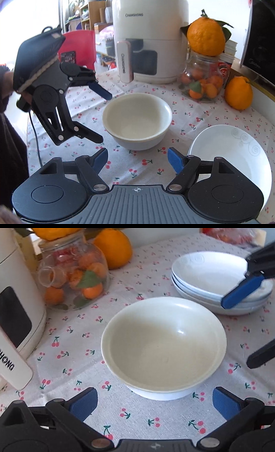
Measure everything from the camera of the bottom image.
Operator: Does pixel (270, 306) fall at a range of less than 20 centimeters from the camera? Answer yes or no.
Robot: no
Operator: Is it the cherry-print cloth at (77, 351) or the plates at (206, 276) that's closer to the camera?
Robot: That would be the cherry-print cloth.
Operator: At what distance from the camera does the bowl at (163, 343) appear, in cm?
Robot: Looks like 20.9 centimeters.
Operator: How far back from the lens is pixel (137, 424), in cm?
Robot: Maybe 16.8 centimeters.
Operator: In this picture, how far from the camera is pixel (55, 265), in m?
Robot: The depth is 0.253 meters.
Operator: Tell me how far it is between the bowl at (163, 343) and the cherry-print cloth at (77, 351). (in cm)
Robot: It comes to 11.9 centimeters.
